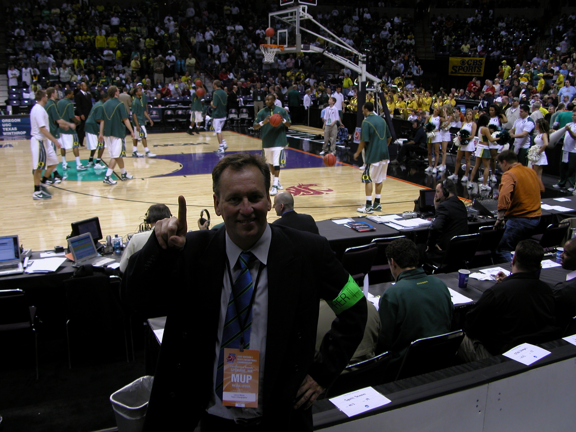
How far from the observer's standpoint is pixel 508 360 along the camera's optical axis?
8.78ft

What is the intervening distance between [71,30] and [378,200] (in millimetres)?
20480

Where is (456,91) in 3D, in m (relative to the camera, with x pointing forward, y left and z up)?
(22.16, -7.60, 5.62)

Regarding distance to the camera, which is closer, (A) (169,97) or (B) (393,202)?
(B) (393,202)

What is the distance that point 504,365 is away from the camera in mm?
2617

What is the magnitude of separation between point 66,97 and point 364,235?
795 cm

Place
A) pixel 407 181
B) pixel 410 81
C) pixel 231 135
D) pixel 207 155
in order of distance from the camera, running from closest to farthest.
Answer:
pixel 407 181
pixel 207 155
pixel 231 135
pixel 410 81

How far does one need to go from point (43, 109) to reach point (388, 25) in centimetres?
2452

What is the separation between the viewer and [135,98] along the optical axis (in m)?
13.1

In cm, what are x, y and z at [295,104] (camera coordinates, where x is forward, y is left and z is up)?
(2100, -33, 479)

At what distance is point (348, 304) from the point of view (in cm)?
179

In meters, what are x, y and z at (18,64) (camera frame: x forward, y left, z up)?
(20.34, 11.16, 6.30)

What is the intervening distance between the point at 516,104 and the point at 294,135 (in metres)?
8.09

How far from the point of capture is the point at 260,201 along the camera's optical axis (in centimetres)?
169

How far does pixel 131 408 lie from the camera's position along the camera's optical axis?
192 centimetres

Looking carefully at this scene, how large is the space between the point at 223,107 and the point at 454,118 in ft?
20.4

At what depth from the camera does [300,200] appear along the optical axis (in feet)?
29.4

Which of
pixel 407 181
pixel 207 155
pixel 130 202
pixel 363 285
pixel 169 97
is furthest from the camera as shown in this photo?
pixel 169 97

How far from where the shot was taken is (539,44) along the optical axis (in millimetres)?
26250

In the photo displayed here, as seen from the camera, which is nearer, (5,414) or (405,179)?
(5,414)

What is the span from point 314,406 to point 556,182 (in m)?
10.7

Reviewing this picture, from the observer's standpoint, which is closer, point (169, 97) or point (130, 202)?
point (130, 202)

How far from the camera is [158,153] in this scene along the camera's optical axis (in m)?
13.7
